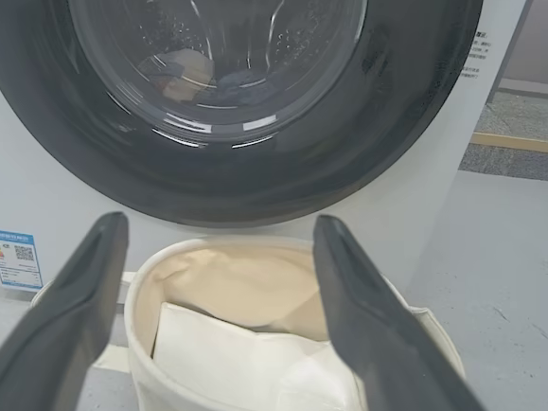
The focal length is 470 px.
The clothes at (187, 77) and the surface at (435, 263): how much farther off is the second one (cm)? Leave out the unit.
37
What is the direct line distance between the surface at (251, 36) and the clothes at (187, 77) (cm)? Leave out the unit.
10
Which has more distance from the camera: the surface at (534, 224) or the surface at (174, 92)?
surface at (534, 224)
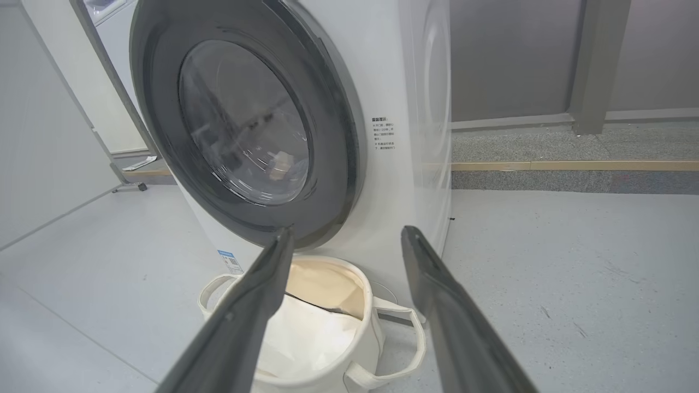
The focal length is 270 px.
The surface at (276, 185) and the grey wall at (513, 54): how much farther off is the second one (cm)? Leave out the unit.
43
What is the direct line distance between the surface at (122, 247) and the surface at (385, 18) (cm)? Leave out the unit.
152
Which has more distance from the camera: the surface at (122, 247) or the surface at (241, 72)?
surface at (122, 247)
